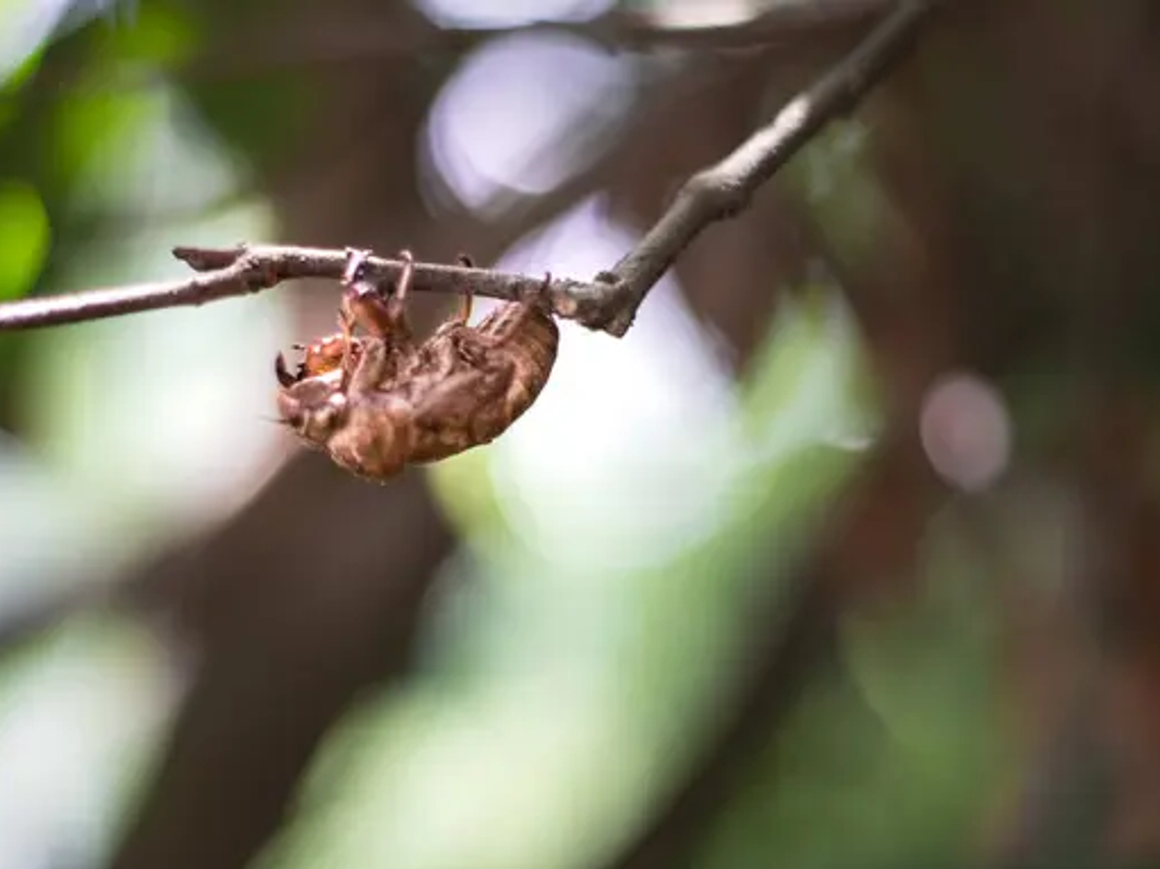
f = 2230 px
The physical width of the brown insect shell @ (425, 393) comes out to 0.5 inches.
The distance between the lens and the brown insect shell @ (425, 393) is 8.4 inches.
The actual length of the brown insect shell @ (425, 393) is close to 1.0 inches.
